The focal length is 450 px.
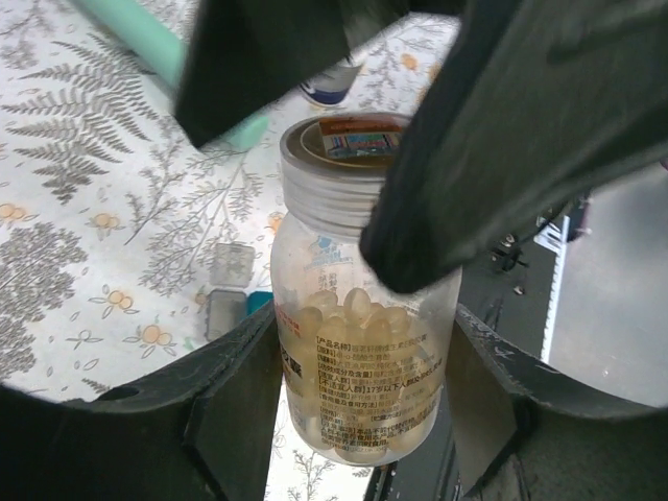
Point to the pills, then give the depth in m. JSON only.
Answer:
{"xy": [356, 311], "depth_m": 0.100}

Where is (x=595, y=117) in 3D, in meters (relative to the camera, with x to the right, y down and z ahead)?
(0.037, -0.019, 0.060)

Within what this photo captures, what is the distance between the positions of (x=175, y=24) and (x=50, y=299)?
0.270m

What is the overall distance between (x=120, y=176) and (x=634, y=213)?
1.919 feet

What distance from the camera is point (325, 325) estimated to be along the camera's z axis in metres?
0.104

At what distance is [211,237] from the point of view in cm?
37.3

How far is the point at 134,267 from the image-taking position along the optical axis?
34.7 centimetres

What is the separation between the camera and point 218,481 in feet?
0.270

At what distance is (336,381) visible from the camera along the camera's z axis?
108 mm

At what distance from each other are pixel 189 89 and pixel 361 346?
0.236ft

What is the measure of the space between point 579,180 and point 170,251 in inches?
13.29

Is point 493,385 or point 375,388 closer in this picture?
point 493,385

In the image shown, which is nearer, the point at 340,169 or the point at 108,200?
the point at 340,169

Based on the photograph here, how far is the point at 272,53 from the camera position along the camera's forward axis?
0.115 m

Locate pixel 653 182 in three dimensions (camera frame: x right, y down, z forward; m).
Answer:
(0.444, -0.095, 0.584)

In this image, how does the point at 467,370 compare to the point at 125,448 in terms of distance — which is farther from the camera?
the point at 467,370

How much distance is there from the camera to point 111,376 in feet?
1.044

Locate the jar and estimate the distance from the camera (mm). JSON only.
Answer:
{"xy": [364, 346], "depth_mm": 103}

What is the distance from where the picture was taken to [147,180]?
14.65 inches
